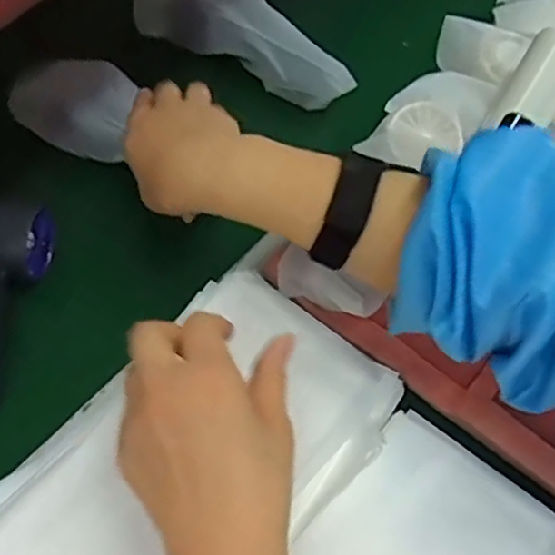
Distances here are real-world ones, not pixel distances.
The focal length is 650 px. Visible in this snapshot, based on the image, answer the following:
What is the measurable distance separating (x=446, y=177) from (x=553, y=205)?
52 mm

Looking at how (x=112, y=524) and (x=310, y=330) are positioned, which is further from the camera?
(x=310, y=330)

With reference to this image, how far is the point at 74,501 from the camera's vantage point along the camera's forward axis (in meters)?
0.335

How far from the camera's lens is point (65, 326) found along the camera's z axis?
50.3 centimetres

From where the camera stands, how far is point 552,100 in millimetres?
495

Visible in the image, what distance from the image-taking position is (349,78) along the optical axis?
548 millimetres

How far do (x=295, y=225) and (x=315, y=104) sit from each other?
0.737 feet

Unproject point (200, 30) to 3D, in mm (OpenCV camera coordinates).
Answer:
(-67, -211, 574)

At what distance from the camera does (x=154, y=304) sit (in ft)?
1.661

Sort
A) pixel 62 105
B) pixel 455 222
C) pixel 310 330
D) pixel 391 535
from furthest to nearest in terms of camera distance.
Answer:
pixel 62 105 → pixel 310 330 → pixel 391 535 → pixel 455 222

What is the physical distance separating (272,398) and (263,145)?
15.1cm

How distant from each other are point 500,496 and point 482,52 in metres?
0.331

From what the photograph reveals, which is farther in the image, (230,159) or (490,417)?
(490,417)

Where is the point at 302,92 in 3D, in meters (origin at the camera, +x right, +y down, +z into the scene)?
(0.020, -0.155, 0.563)

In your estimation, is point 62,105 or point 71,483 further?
point 62,105

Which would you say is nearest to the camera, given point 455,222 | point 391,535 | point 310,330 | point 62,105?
point 455,222

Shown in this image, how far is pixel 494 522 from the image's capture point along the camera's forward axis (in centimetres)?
37.1

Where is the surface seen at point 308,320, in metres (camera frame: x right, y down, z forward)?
(0.020, 0.029, 0.428)

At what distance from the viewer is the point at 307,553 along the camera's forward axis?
1.153 feet

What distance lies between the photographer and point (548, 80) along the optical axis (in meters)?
0.492

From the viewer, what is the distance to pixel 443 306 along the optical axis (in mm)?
337

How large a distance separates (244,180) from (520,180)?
14.7cm

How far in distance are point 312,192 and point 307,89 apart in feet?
0.694
